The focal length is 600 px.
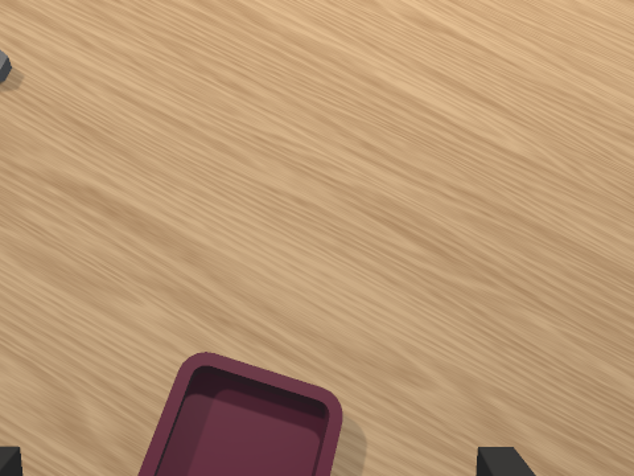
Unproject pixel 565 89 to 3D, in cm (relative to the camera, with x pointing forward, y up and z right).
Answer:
(37.2, 9.1, 15.3)

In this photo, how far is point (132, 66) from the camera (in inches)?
12.56

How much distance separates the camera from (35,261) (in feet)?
0.85

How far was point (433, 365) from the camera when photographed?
27.0cm

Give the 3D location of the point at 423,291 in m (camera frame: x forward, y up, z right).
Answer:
(0.287, -0.026, 0.051)

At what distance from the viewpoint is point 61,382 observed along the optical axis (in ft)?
0.78

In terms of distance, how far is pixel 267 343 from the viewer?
0.26 m

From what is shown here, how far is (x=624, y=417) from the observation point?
276mm

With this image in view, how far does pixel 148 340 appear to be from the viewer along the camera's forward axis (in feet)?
0.83

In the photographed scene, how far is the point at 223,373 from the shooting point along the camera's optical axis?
24.2 centimetres

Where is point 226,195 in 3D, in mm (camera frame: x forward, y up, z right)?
(292, 21, -44)

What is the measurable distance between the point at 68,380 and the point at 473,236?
20.1 centimetres

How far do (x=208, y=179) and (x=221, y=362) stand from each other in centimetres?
9.8

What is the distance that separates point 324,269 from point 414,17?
18.9 centimetres

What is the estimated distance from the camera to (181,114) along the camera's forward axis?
12.21 inches
